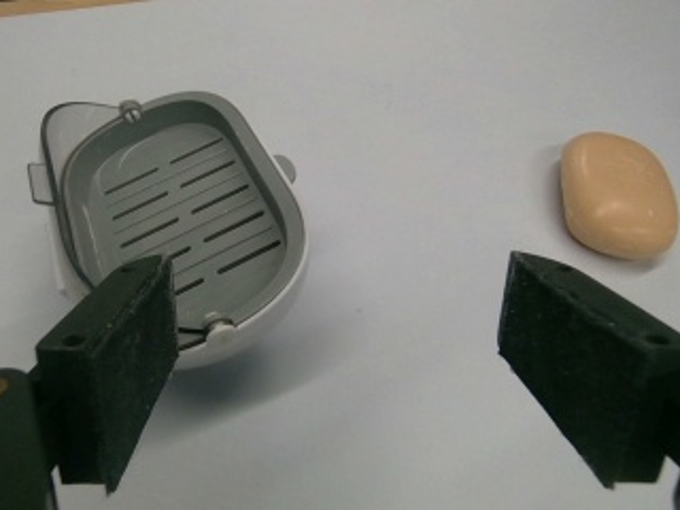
In the camera view, which way is the dish @ [181, 224] from the soap: left or right?
left
Is the soap wider than 4 inches in width?
No.
